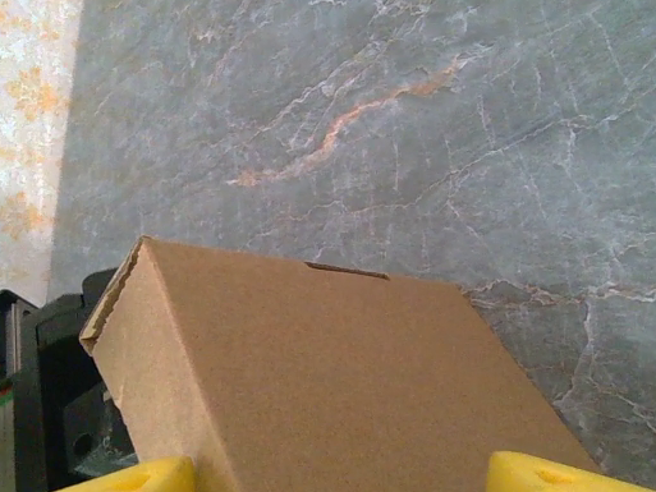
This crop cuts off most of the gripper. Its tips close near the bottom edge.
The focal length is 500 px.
Moving straight along its axis, the tool tip reaches the level of the unmarked cardboard seen at <340, 401> after 2.2 centimeters.
